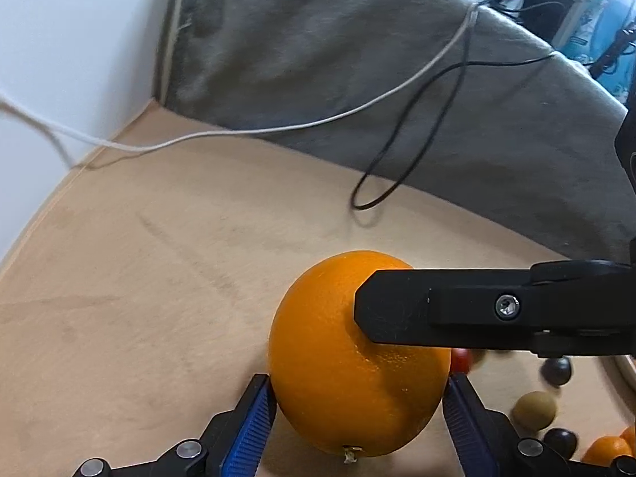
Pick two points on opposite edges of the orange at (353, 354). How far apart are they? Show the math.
Actual size ~ 6.3 cm
Edges: (312, 267), (397, 448)
Size in pixels = sqrt((397 - 312)**2 + (448 - 267)**2) = 200 px
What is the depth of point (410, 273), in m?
0.085
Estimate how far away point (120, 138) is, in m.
0.218
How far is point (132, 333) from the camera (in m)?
0.140
